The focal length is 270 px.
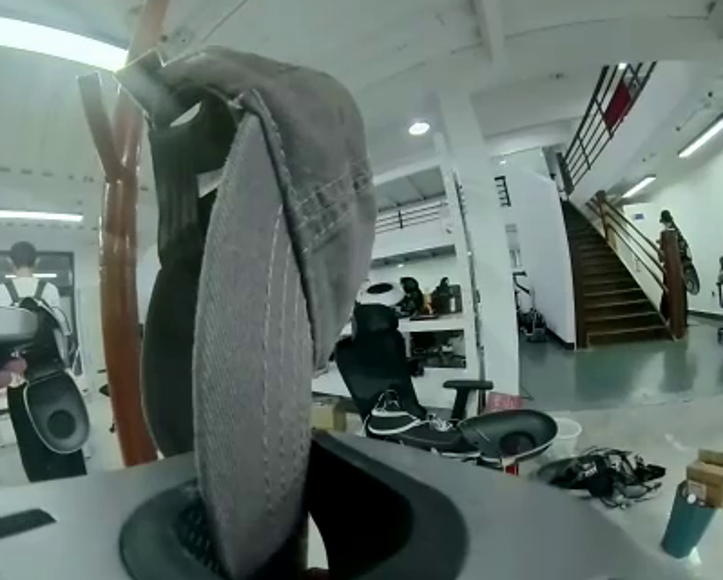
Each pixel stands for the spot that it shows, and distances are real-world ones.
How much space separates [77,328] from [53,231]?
1.75 meters

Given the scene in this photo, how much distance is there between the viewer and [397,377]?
52.89 inches

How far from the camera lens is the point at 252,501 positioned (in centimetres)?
6.5

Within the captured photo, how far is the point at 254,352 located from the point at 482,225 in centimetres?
188.4

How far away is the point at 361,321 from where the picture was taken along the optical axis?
120.2 cm

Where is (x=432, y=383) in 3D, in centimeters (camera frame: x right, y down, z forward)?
(46.9, 59.6, 174.7)

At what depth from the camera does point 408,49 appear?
170.3 centimetres

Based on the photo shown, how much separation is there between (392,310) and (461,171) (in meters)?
1.09

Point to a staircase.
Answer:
(615,283)

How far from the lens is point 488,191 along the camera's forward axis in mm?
1703

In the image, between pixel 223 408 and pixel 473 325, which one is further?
pixel 473 325

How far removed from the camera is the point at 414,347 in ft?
11.83

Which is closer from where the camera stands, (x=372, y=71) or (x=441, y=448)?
(x=441, y=448)

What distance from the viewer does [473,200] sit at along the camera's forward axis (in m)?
1.74

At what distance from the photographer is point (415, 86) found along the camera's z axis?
2.10 metres

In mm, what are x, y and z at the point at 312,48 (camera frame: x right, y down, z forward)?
(-254, -1694, 1539)

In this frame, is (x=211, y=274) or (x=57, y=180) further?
(x=57, y=180)

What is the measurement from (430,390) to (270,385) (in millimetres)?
1730
